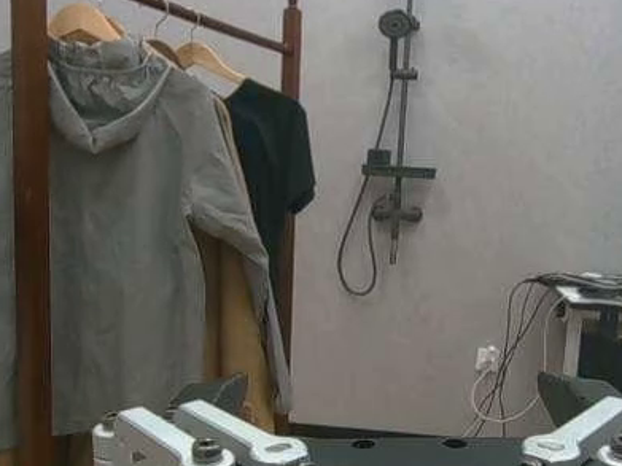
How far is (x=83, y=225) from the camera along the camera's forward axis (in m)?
0.921

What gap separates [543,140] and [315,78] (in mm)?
838

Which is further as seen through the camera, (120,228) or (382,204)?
(382,204)

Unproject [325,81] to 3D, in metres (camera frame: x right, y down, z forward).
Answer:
(0.054, -0.544, 2.072)

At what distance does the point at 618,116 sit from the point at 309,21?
1135mm

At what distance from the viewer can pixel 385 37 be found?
6.624 ft

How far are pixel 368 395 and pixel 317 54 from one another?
50.31 inches

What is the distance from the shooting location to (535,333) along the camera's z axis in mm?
2033

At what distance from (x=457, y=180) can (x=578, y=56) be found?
23.36 inches

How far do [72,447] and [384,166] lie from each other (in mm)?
1335

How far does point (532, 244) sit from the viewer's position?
2031 mm

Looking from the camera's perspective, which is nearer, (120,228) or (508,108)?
(120,228)

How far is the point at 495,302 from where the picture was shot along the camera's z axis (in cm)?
207.7

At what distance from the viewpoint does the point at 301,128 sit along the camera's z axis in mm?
1128

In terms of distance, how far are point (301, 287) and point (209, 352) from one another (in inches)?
47.33

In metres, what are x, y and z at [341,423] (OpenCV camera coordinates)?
(0.119, 0.732, 2.220)

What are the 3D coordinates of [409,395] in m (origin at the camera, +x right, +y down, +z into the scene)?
(0.376, 0.613, 2.172)

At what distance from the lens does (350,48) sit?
204.3 cm

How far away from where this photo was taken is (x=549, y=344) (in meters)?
2.002

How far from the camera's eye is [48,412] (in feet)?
3.051

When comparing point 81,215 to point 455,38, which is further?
point 455,38
